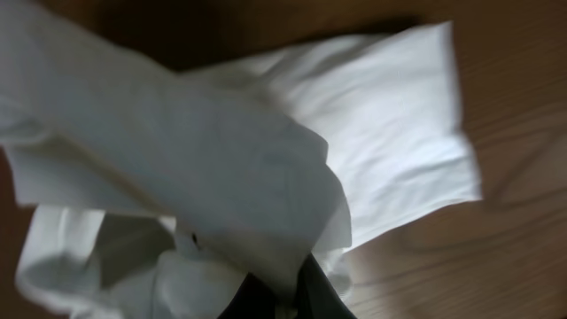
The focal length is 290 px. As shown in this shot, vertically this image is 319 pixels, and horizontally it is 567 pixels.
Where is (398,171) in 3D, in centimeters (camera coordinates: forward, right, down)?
(25.3, 9.9, 1.0)

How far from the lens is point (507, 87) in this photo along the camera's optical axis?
0.861 ft

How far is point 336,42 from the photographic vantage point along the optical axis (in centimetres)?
23.2

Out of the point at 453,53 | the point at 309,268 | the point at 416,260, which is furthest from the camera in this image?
the point at 416,260

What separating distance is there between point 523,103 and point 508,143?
0.128 feet

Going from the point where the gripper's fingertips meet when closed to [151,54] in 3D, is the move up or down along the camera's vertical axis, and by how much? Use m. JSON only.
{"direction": "up", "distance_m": 0.115}

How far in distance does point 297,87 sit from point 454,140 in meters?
0.16

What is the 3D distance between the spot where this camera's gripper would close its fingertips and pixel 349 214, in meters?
0.17

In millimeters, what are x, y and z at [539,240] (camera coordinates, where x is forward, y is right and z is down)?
(290, 259, 82)

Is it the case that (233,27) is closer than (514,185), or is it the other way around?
(233,27)

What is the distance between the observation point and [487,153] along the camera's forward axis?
26.9 cm

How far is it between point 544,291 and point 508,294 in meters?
0.04

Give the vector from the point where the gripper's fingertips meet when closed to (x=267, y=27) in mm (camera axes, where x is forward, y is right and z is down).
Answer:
(134, -13, -139)

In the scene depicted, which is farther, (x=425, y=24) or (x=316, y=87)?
(x=425, y=24)

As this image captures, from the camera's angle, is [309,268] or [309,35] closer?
[309,268]

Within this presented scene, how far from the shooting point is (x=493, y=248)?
0.28m

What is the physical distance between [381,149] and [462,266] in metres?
0.17

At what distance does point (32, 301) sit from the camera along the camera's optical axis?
0.767 ft

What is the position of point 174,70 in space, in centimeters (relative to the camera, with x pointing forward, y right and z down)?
(22.5, -8.7, -7.0)

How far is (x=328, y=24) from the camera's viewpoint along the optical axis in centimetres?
23.5

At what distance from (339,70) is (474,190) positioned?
0.19 meters

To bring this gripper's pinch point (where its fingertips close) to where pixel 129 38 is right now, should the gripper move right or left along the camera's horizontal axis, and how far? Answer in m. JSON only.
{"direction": "left", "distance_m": 0.118}

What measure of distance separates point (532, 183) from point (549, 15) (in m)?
0.15

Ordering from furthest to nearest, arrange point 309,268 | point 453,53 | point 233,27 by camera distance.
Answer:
point 453,53 > point 233,27 > point 309,268

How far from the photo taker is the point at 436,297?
0.28 metres

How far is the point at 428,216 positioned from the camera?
0.27m

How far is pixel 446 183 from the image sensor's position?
0.864 feet
